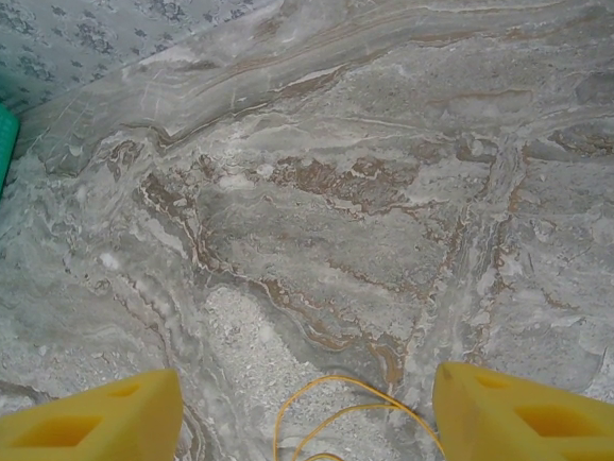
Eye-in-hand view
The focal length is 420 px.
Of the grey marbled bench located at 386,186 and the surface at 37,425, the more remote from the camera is the grey marbled bench located at 386,186.
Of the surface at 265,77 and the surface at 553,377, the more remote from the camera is the surface at 265,77.
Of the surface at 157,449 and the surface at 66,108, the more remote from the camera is the surface at 66,108.
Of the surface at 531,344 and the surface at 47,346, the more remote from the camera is the surface at 47,346.
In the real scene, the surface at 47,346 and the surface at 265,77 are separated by 343 mm, point to point.
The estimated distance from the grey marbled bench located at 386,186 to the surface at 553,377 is 153 mm.
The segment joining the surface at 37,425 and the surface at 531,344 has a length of 234 mm.
